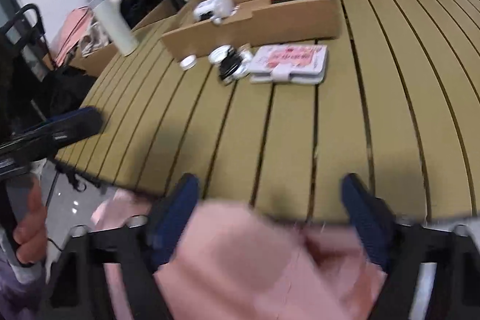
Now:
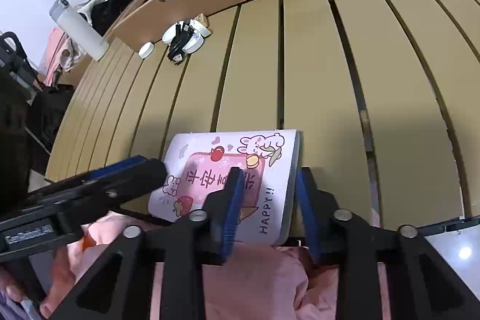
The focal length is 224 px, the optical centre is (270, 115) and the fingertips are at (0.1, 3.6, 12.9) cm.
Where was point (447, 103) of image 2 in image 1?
[423, 146]
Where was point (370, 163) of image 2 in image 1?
[370, 183]
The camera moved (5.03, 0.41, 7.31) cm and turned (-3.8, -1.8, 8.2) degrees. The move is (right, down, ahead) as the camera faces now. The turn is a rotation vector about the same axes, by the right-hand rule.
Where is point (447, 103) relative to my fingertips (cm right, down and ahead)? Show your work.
In image 1: (423, 146)
Lens distortion: too large to triangulate
Estimated depth ≈ 11.7 cm
Right of the camera ≈ 12.1 cm
Down from the camera ≈ -0.8 cm
Offset = (right, down, depth) - fingertips = (12.1, -0.8, 11.7) - (0.1, 3.6, 12.9) = (12.0, -4.4, -1.2) cm
Between the fingers? no
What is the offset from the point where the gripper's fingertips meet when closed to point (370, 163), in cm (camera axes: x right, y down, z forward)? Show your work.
In image 1: (370, 183)
Lens distortion: too large to triangulate
Estimated depth ≈ 12.5 cm
Right of the camera ≈ 6.1 cm
Down from the camera ≈ 2.9 cm
Offset = (right, down, depth) - fingertips = (6.1, 2.9, 12.5) - (0.1, 3.6, 12.9) = (6.0, -0.7, -0.4) cm
Between the fingers? no
